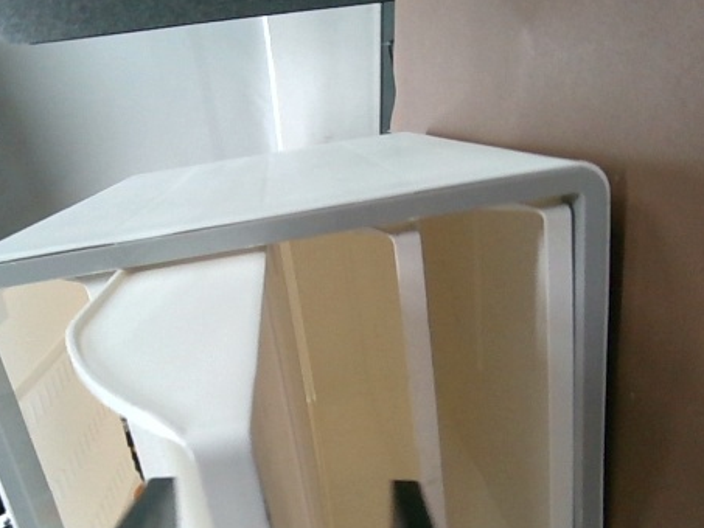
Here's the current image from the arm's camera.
The camera sees the point at (6,393) at a depth of 268 mm.
Of the point at (64,24) and the point at (229,291), the one nearer the lens is the point at (229,291).
From the lens, the point at (543,396) is about 330 mm away.
The direct distance between the point at (229,291) and the point at (198,340) works out to 45 mm.
The vector from the point at (544,283) to the point at (543,396) has a length of 75 mm.
The z-distance from the camera to the point at (684,297) is 234 mm.
The point at (544,283) is at a depth of 292 mm.
